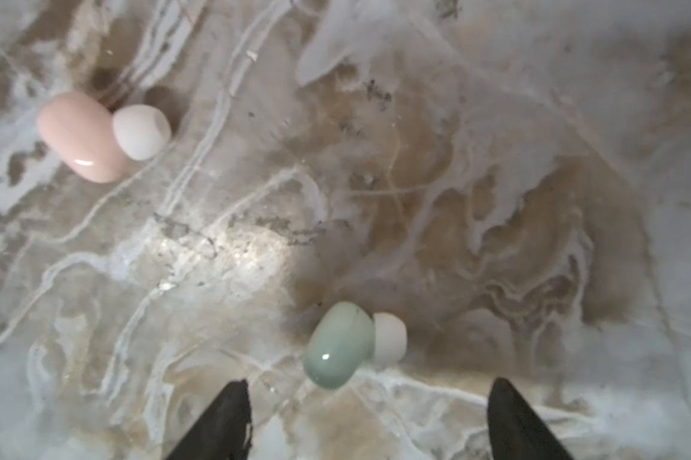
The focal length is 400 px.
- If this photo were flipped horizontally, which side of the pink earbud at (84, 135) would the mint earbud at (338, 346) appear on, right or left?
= left
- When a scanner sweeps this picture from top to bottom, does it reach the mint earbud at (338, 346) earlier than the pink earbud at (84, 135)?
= no
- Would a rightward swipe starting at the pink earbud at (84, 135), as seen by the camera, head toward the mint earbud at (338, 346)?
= yes
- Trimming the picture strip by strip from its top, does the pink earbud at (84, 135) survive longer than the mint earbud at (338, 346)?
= no
